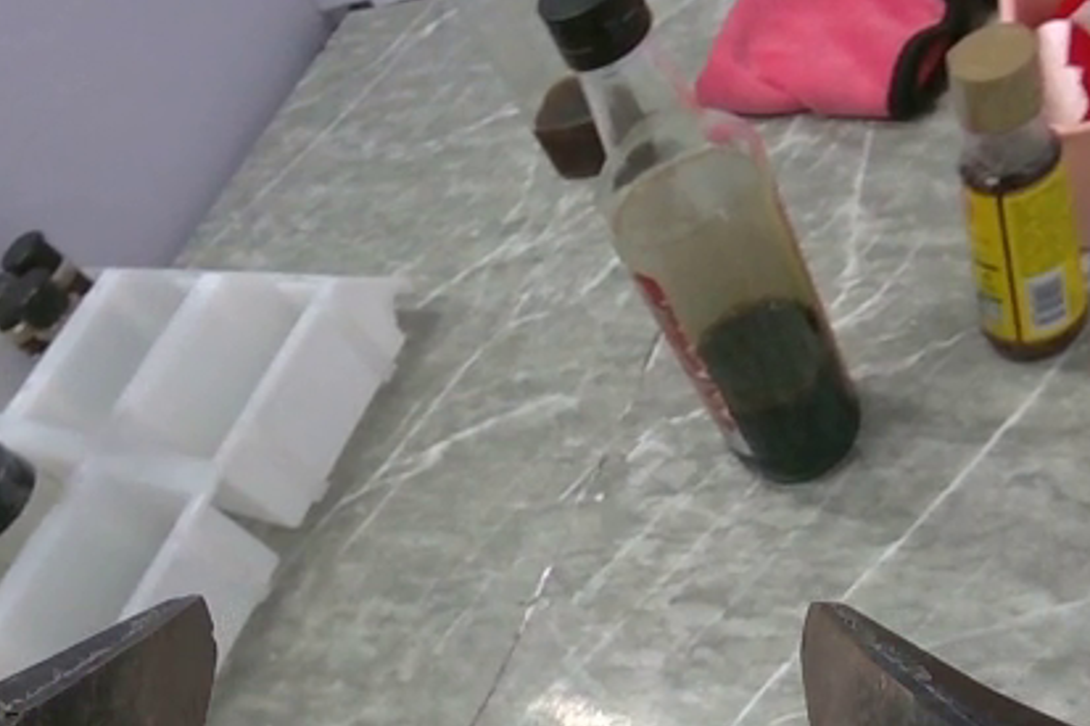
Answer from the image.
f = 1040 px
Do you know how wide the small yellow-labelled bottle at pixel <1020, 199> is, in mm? approx. 38 mm
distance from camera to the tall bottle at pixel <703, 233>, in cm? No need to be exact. approx. 37 cm
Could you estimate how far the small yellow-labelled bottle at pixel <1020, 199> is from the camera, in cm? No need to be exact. approx. 39 cm
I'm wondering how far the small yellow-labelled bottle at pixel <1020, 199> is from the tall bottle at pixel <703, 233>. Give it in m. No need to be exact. approx. 0.13 m
